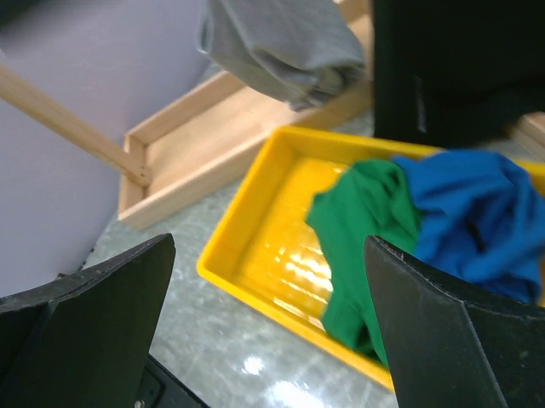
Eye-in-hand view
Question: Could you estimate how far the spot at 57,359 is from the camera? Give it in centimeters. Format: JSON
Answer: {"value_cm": 7.3}

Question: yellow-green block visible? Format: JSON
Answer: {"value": false}

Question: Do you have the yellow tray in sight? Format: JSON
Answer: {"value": true}

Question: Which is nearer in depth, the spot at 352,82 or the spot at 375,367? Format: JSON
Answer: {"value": "spot at 375,367"}

